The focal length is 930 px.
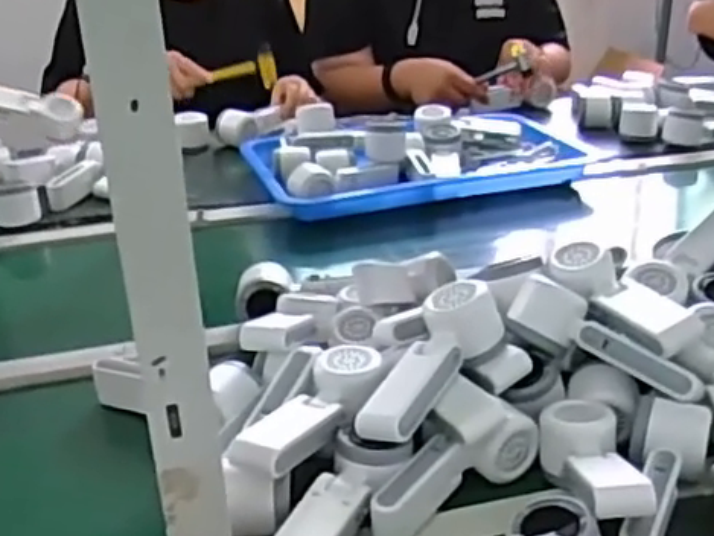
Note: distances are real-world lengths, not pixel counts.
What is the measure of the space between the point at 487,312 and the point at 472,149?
0.70 meters

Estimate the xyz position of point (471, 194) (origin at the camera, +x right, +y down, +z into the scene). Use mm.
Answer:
(155, -100, 1259)

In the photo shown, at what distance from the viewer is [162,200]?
0.52 meters

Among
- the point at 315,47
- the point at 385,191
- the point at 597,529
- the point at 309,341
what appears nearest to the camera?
the point at 597,529

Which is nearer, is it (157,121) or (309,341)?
(157,121)

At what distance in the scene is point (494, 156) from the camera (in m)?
1.41

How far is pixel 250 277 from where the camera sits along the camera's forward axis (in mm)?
965

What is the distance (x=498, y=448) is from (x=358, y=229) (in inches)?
23.13

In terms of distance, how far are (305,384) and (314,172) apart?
521mm

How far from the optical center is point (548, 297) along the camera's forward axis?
78.3 centimetres

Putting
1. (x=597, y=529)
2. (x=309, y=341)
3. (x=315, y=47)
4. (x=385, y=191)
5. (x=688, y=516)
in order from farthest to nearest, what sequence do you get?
(x=315, y=47)
(x=385, y=191)
(x=309, y=341)
(x=688, y=516)
(x=597, y=529)

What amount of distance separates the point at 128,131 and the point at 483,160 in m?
0.95

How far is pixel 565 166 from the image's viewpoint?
131.8cm

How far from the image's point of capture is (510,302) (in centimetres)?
79.2

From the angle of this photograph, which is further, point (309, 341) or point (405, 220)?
point (405, 220)

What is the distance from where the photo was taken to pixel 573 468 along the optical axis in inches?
25.95

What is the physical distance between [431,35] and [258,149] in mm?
698

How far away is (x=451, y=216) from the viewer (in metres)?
1.28

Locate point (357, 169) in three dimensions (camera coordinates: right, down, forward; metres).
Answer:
(0.000, -0.134, 1.269)

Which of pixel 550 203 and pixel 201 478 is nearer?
pixel 201 478

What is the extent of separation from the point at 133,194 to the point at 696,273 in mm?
533

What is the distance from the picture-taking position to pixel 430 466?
68.0 centimetres

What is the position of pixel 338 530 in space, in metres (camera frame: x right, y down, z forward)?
(-0.012, 0.178, 0.633)
